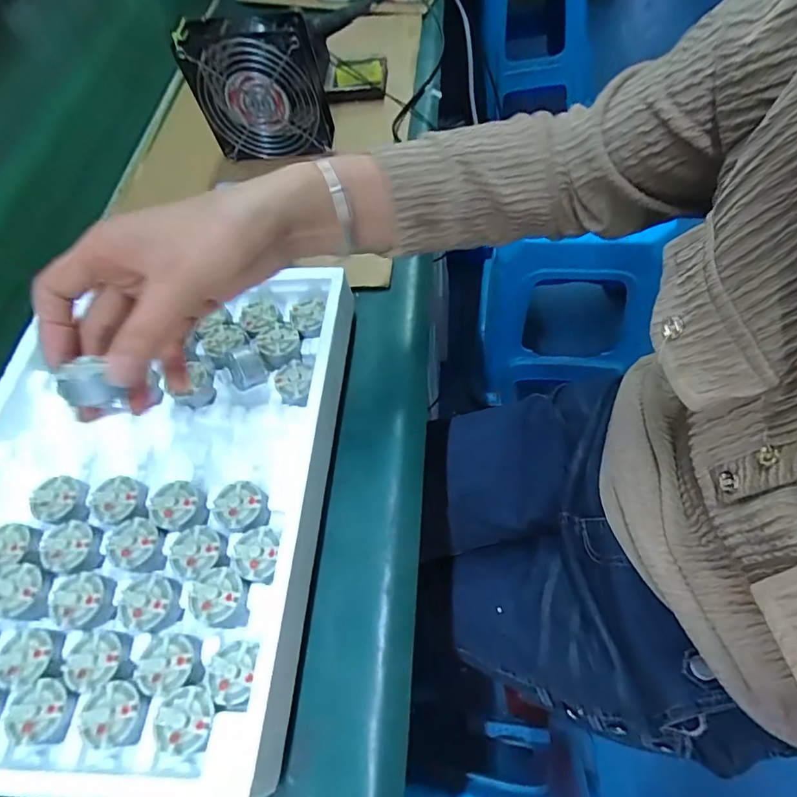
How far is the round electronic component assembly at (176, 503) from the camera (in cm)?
32.6
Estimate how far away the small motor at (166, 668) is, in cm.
27.9
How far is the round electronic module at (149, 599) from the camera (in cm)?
29.7
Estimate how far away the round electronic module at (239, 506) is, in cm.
32.1
